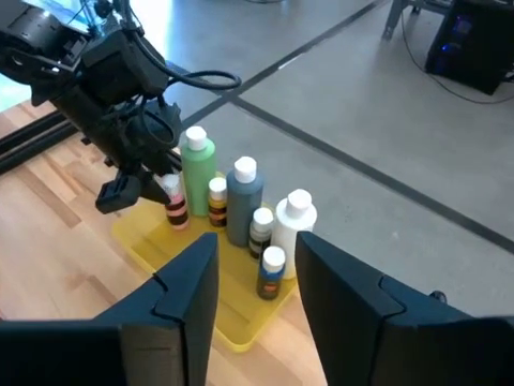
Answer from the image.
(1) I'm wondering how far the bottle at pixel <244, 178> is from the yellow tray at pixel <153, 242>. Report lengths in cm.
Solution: 20.5 cm
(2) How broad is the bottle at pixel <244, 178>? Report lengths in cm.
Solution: 4.5 cm
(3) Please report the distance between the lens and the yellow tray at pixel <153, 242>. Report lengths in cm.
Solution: 55.4 cm
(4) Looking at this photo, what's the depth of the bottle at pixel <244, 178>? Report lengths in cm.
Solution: 44.1 cm
